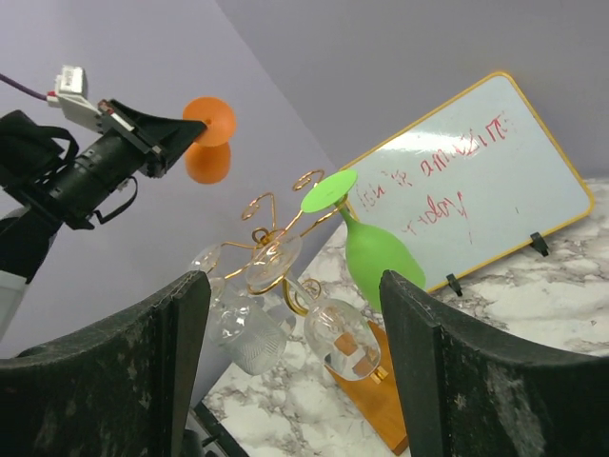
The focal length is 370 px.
Q: When you look at this photo, can you tell me which of the two, the point at [340, 80] or the point at [82, 70], is positioned farther away from the camera that took it?
A: the point at [340, 80]
Q: Which is further into the scene, the point at [453, 244] or the point at [150, 110]?
A: the point at [150, 110]
Q: Between the point at [146, 29] and the point at [536, 242], which is nearer the lens?
A: the point at [536, 242]
Q: how far away is the point at [51, 75] from the camera in this shot
A: 71.8 cm
Q: Say how far the point at [453, 244] is from the point at [150, 110].
A: 69.2 cm
Q: Length of the straight line joining the point at [51, 75] and the point at [146, 29]?
A: 22.4 cm
